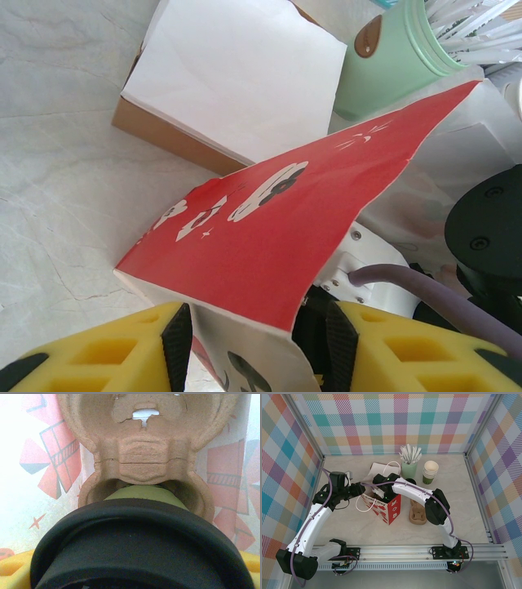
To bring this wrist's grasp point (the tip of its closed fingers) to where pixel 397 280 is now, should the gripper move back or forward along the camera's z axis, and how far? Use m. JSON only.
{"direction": "forward", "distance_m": 0.034}

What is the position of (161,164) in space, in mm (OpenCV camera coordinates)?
(-93, -32, 314)

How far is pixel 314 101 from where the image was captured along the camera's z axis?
0.349 metres

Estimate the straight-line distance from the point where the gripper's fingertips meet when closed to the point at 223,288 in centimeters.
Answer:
1.3

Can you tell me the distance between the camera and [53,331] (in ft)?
0.810

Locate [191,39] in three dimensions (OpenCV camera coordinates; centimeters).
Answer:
(-5.8, -14.1, 28.5)

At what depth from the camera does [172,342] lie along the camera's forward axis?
0.075 m

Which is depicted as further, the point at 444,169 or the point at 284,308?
the point at 444,169

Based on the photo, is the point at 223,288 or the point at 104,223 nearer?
the point at 223,288

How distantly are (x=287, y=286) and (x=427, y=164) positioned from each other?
11.7cm

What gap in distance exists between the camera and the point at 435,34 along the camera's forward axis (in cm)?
32.1

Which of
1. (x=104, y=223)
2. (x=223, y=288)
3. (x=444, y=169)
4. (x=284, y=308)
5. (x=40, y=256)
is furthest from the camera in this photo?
(x=104, y=223)

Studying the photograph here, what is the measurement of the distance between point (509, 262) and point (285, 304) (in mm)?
82

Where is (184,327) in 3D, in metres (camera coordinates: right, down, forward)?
(-0.019, 0.035, 0.086)

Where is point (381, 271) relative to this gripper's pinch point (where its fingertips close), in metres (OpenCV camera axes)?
(0.055, -0.002, 0.050)

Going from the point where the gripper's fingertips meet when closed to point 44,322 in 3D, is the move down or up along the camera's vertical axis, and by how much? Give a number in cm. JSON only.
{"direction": "down", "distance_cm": 6.2}

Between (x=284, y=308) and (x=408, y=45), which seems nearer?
(x=284, y=308)

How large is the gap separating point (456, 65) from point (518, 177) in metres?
0.266

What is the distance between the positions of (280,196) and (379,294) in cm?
9.0

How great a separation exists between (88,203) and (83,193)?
0.033ft

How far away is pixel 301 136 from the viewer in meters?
0.333

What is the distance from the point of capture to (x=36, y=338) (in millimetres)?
241

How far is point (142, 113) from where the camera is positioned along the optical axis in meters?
0.260

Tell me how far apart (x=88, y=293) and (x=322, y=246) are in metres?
0.251

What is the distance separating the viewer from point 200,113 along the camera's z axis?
276 millimetres

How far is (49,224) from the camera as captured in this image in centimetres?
25.8

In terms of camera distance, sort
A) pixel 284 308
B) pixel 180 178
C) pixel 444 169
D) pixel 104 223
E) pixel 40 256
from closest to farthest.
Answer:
pixel 284 308 < pixel 444 169 < pixel 40 256 < pixel 104 223 < pixel 180 178
